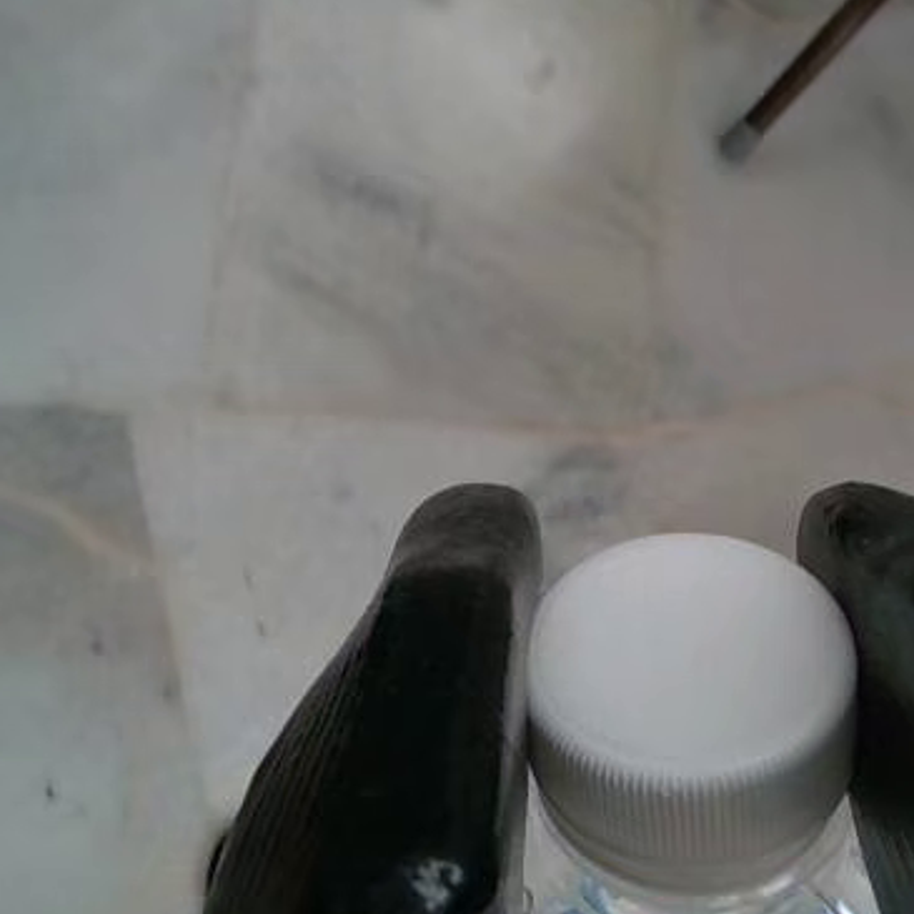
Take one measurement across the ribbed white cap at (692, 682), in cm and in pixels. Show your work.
True size: about 2.9 cm
Endpoints: (692, 537), (692, 892)
Apparent size = 892 - 537 = 355 px
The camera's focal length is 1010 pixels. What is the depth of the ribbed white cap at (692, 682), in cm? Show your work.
Distance from the camera = focal length * true size / apparent size = 1010 * 2.9 / 355 = 8.3 cm
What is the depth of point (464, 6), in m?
0.791
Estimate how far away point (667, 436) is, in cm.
75.1
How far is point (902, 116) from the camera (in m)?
0.834
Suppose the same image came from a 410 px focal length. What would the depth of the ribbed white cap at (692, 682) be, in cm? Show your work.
Distance from the camera = focal length * true size / apparent size = 410 * 2.9 / 355 = 3.3 cm
